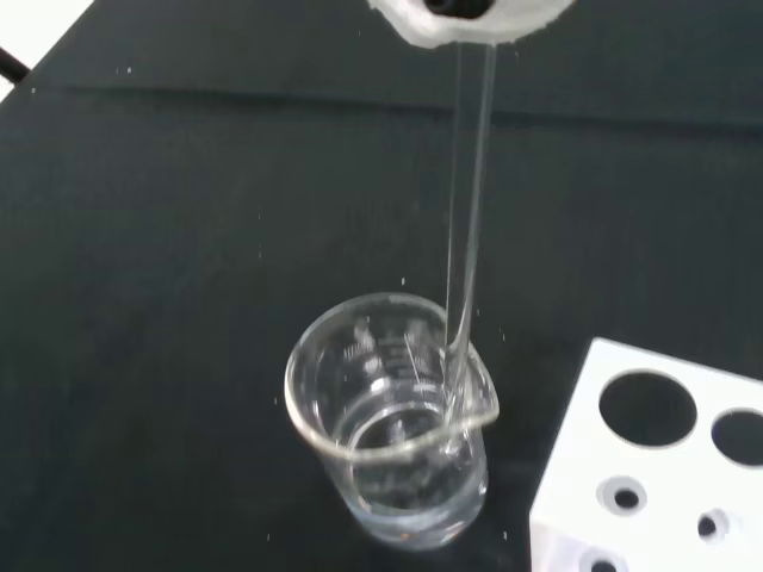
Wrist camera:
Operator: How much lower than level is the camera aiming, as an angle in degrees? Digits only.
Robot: 51
